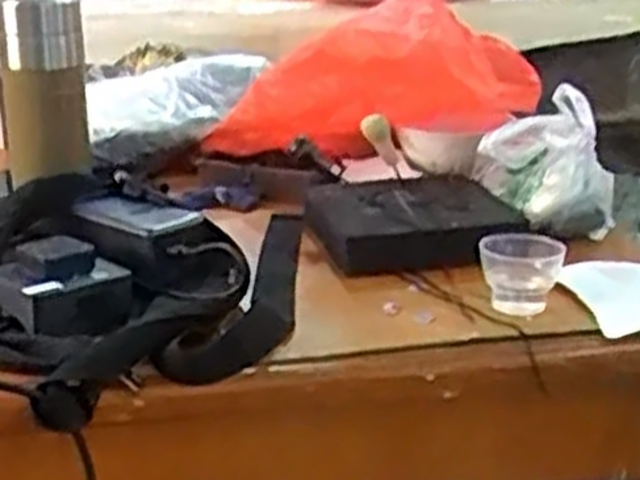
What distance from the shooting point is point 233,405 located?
587 millimetres

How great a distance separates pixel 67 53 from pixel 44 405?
1.277 ft

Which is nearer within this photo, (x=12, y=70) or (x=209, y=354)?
(x=209, y=354)

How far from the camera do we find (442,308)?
2.128 ft

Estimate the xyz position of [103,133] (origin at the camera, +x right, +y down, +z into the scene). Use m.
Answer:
(-0.216, -0.106, 0.976)

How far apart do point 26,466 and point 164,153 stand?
43.3 centimetres

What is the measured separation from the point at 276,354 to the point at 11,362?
0.156 meters

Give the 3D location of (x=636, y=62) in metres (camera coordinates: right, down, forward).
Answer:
(0.402, -0.225, 1.248)

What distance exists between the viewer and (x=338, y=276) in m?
0.720

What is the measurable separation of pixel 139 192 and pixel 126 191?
0.012 meters

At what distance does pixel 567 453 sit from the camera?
0.643 meters

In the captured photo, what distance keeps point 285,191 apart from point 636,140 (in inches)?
27.07

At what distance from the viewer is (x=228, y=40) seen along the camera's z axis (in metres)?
1.124

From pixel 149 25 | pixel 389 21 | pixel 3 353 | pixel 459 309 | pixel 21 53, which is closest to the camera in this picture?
pixel 3 353

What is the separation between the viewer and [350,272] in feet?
2.392

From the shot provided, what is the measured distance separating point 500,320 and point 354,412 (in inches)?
4.40

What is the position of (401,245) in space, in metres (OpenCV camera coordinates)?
(0.059, 0.004, 0.711)

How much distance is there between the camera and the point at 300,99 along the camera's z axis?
998 millimetres

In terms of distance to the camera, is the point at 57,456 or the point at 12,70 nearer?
the point at 57,456

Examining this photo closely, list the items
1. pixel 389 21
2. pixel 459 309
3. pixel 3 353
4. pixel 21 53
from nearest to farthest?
pixel 3 353 → pixel 459 309 → pixel 21 53 → pixel 389 21

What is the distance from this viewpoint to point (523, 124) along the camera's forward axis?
807mm

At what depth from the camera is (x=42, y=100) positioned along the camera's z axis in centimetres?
81.6
